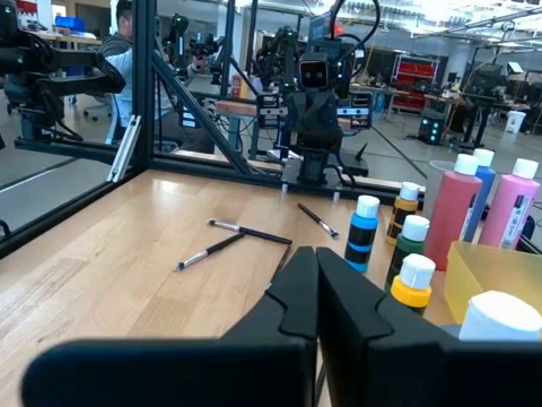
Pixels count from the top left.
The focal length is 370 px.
**Question:** How far ahead, along the approach direction, is the small blue bottle at (364, 225) from the gripper fingers? In mm, please.
**Answer:** 325 millimetres

**Question:** What direction, left or right, puts the gripper in line with the small blue bottle at (364, 225)?
**Answer:** right

